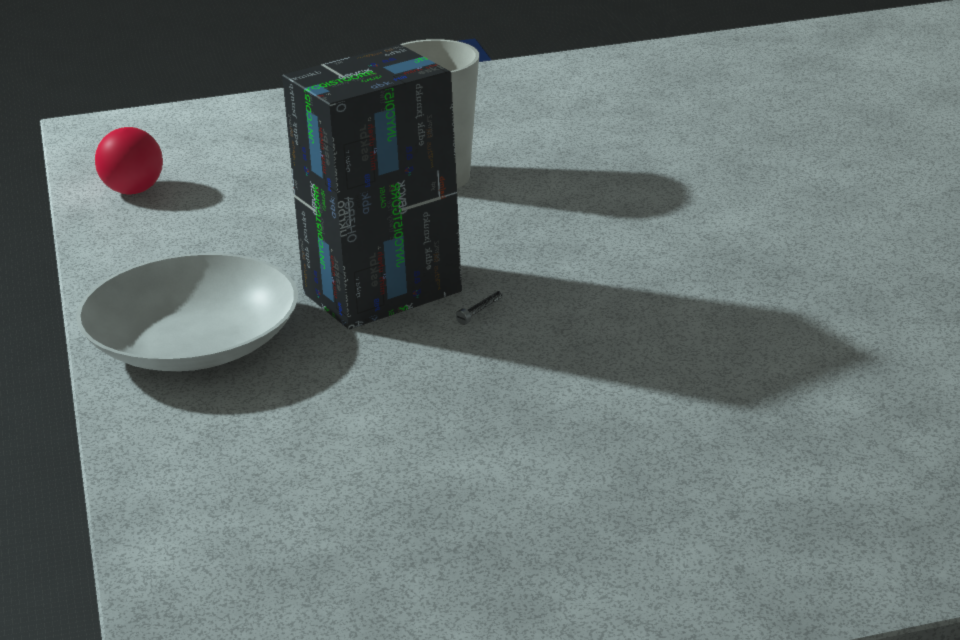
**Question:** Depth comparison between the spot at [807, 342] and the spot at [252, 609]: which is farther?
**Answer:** The spot at [807, 342]

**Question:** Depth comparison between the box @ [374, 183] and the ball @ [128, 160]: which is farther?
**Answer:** The ball

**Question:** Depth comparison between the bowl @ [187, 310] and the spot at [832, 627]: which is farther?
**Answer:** The bowl @ [187, 310]

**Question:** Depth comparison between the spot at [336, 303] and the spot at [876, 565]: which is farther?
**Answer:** The spot at [336, 303]

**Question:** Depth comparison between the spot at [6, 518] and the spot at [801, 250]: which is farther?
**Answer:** The spot at [6, 518]

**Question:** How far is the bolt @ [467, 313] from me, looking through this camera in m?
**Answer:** About 1.30 metres

